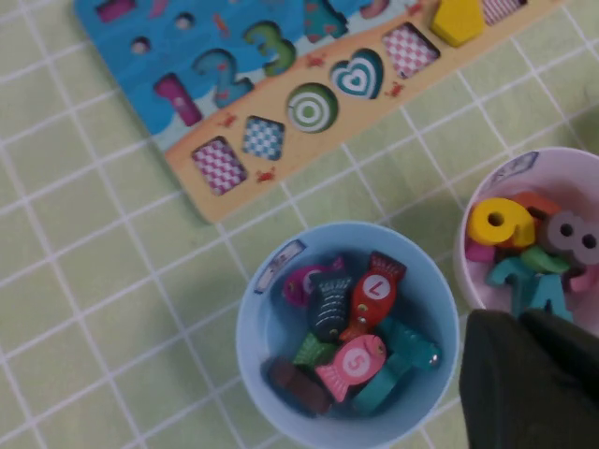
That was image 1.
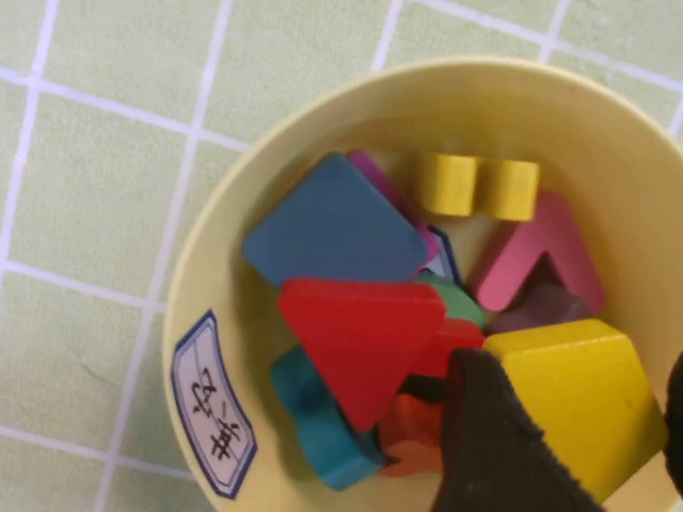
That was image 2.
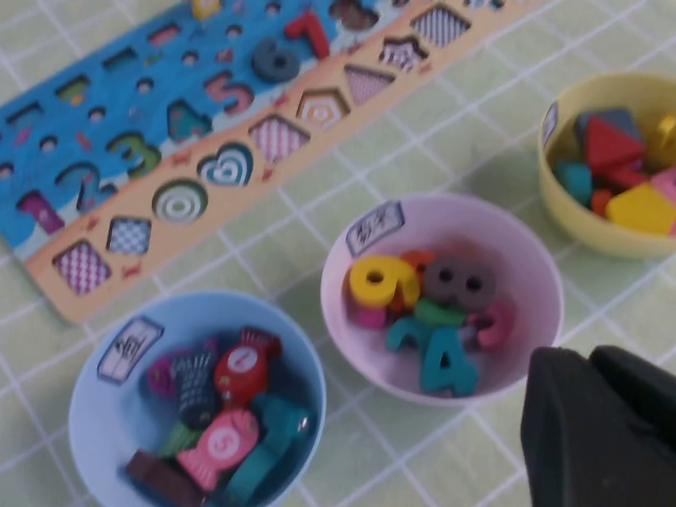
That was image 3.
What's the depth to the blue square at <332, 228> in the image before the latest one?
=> It's about 148 millimeters away.
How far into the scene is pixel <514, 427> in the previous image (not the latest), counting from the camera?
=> The camera is 75 millimeters from pixel <514, 427> in the previous image (not the latest).
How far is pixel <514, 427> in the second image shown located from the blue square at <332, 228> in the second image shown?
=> Straight line: 81 millimeters.
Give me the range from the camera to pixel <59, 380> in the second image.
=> Pixel <59, 380> in the second image sits about 184 millimeters away.
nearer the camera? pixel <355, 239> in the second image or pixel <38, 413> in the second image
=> Closer: pixel <355, 239> in the second image
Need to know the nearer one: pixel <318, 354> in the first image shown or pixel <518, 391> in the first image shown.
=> I'd say pixel <518, 391> in the first image shown.
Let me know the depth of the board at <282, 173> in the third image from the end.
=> I'd estimate 369 millimeters.
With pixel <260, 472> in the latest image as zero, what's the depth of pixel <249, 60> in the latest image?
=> 156 millimeters behind.
